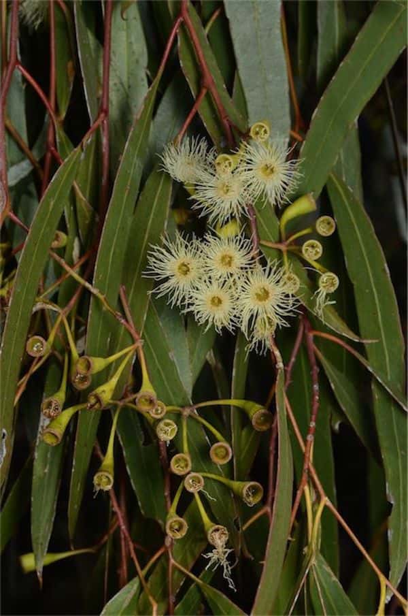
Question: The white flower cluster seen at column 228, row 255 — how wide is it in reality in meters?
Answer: About 0.055 m

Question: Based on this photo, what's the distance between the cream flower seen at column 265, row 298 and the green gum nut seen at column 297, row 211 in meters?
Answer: About 0.038 m

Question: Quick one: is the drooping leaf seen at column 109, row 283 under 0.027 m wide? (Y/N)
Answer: Y

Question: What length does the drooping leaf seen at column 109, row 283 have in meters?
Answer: About 0.151 m

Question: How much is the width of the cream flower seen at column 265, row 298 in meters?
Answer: About 0.018 m

